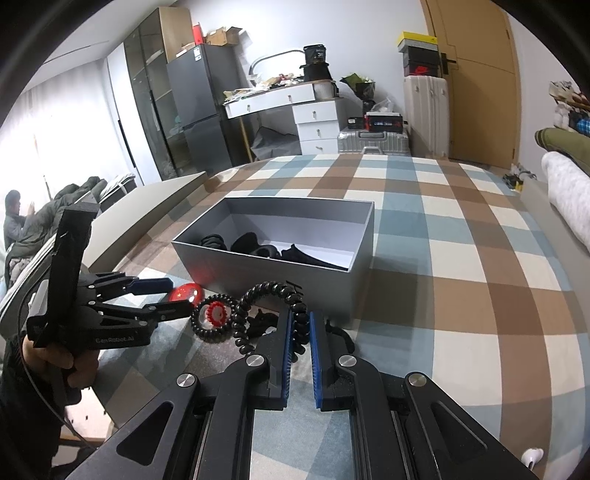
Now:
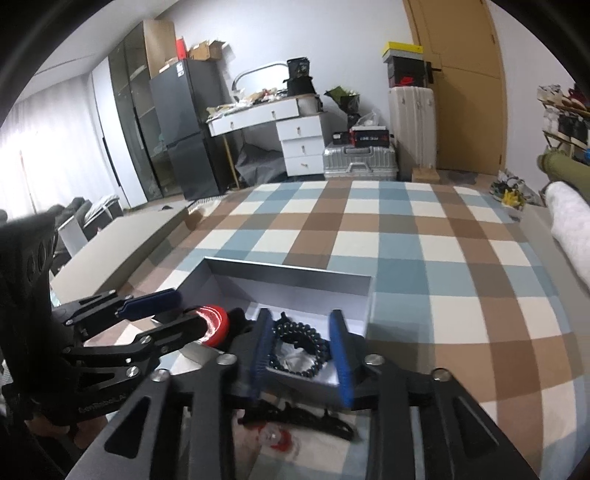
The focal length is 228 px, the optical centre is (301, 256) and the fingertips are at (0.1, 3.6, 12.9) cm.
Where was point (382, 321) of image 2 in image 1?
[383, 254]
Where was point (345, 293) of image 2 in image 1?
[347, 221]
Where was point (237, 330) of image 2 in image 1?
[250, 251]
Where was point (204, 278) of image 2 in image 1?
[222, 217]
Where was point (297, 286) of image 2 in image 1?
[305, 217]
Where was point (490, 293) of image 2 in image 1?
[488, 244]
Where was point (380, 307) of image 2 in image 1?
[381, 244]
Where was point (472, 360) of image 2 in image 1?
[471, 294]
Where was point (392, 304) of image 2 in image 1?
[393, 243]
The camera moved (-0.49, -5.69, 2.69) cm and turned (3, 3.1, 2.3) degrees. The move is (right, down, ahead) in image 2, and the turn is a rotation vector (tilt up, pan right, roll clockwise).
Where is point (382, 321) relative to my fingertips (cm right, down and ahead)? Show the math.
In image 1: (383, 254)
Lens distortion: too large to triangulate
Depth ≈ 21.2 cm
Right of the camera ≈ 8.1 cm
Down from the camera ≈ 6.5 cm
From the fingertips = (right, down, depth) - fingertips = (8.1, 6.5, 21.2) - (0.1, 3.6, 12.9) = (8.0, 2.9, 8.3) cm
Would closing now pinch that exact spot? no
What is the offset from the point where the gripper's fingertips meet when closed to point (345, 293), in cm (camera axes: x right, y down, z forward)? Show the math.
In image 1: (347, 221)
Lens distortion: small
Corrected for the turn = (347, 221) rotated by (-3, -3.1, -2.3) degrees = (333, 232)
Disparity in y = 232 - 293 = -61 px
Pixels from centre = 232 - 256 = -24 px
Depth = (focal length * move down - pixels from centre * move ahead) / disparity = (228 * (-5.69) - (-24) * 2.69) / (-61) = (-1297.32 - (-64.56)) / (-61) = -1232.76 / (-61) = 20.2 cm
Right of the camera = (x - centre x) * depth / focal length = (345 - 301) * 20.2 / 228 = 3.9 cm
Down from the camera = (y - centre y) * depth / focal length = (293 - 256) * 20.2 / 228 = 3.3 cm
From the fingertips = (right, down, depth) - fingertips = (3.9, 3.3, 20.2) - (0.1, 3.6, 12.9) = (3.8, -0.3, 7.3) cm
Would closing now pinch that exact spot? no
